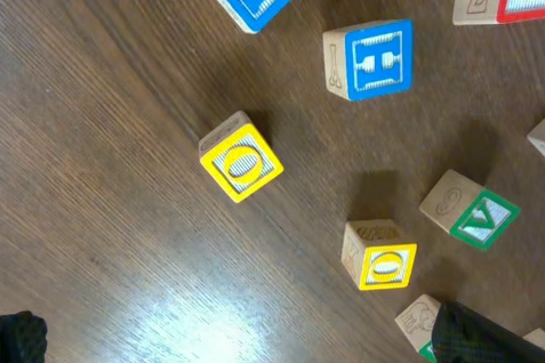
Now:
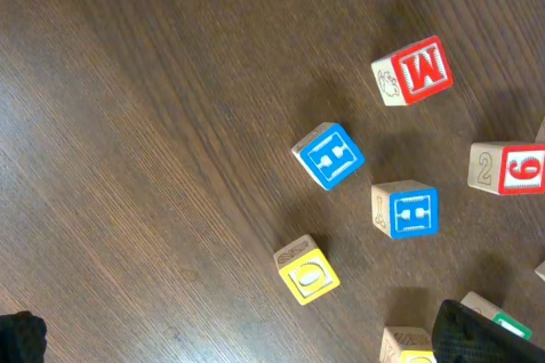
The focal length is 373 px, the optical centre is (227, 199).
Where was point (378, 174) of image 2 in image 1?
[332, 15]
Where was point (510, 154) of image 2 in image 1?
out of view
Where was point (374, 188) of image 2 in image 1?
[326, 36]
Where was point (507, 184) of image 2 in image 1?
[510, 6]
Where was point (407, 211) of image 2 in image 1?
[370, 59]
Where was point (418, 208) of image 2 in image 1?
[386, 52]
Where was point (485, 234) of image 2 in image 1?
[470, 93]
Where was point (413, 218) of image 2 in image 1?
[378, 69]
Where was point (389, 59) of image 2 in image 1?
out of view
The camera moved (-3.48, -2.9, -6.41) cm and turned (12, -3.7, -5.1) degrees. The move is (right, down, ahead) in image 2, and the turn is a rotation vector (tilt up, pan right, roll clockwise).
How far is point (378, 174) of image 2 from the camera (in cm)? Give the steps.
Match in image 1: (332, 15)
Lens distortion: small
With the camera's turn undone = (332, 15) rotated by (-12, 3.7, 5.1) degrees = (362, 112)
Parallax in y = 112 − 174 = -62 px
Pixels from centre = 112 − 199 = -87 px
Depth = (focal length × move down − pixels from centre × move ahead) / parallax = (373 × (-2.9) − (-87) × (-6.41)) / (-62) = (-1081.7 − 557.67) / (-62) = -1639.37 / (-62) = 26.4 cm
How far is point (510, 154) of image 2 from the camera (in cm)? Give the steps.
Match in image 1: out of view, so can't triangulate
Depth ≈ 22.2 cm
